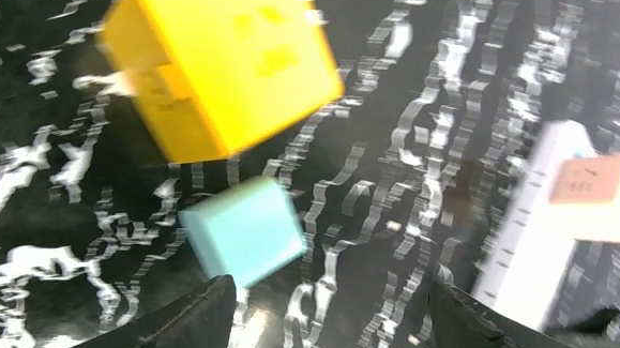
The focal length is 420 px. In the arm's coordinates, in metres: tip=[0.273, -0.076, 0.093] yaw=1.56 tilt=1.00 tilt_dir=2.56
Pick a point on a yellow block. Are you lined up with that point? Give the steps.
Yellow block: pixel (223, 56)
Spot straight below the gripper: (254, 270)
Offset right in the image ≈ -0.031 m
Offset up in the image ≈ 0.080 m
Image right, in the arm's axes = (cos(yaw), sin(yaw)) = (cos(1.56), sin(1.56)) = (0.011, 1.000)
Image up, in the arm's axes = (-sin(yaw), cos(yaw)) = (-1.000, 0.011)
Move = offset right * image right + offset up * image up = -0.031 * (0.011, 1.000) + 0.080 * (-1.000, 0.011) = (-0.080, -0.030) m
New position = tip + move = (0.273, -0.076) + (-0.080, -0.030) = (0.193, -0.106) m
Distance to move = sqrt((-0.080)^2 + (-0.030)^2) = 0.085 m
Lined up (within 0.02 m)? 0.085 >= 0.02, so no
